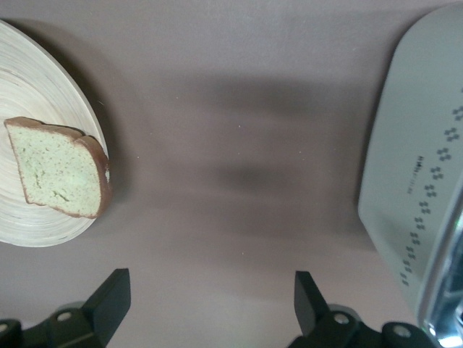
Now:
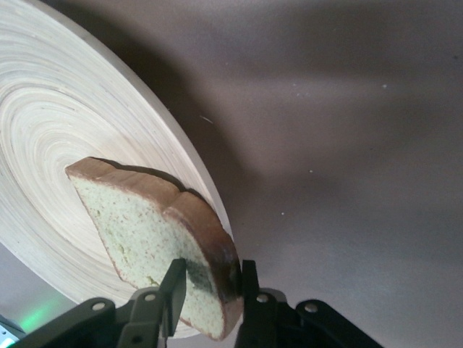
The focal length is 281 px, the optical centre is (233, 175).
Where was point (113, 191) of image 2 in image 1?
[42, 133]
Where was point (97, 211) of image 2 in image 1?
[23, 148]
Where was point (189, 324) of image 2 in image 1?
[78, 215]
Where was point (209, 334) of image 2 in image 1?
[90, 215]
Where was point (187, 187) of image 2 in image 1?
[87, 134]
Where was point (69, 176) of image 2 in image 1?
[6, 125]
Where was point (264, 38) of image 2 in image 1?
[131, 70]
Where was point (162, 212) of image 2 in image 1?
[74, 141]
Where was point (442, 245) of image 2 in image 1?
[206, 172]
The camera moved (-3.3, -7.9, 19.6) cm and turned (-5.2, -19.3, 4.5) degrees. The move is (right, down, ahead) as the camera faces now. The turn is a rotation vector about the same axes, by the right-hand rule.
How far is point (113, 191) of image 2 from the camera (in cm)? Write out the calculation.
Match in image 1: (42, 133)
Lens distortion: small
With the camera's turn undone = (42, 133) rotated by (5.2, 19.3, -4.5) degrees = (153, 124)
Parallax in y = 124 - 191 = -67 px
Pixels from centre = 124 - 175 = -51 px
Depth = (focal length * move down - pixels from centre * move ahead) / parallax = (281 * (-7.9) - (-51) * 19.6) / (-67) = (-2219.9 - (-999.6)) / (-67) = -1220.3 / (-67) = 18.2 cm
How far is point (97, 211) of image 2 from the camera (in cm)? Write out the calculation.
Match in image 1: (23, 148)
Lens distortion: small
With the camera's turn undone = (23, 148) rotated by (5.2, 19.3, -4.5) degrees = (141, 139)
Parallax in y = 139 - 211 = -72 px
Pixels from centre = 139 - 175 = -36 px
Depth = (focal length * move down - pixels from centre * move ahead) / parallax = (281 * (-7.9) - (-36) * 19.6) / (-72) = (-2219.9 - (-705.6)) / (-72) = -1514.3 / (-72) = 21.0 cm
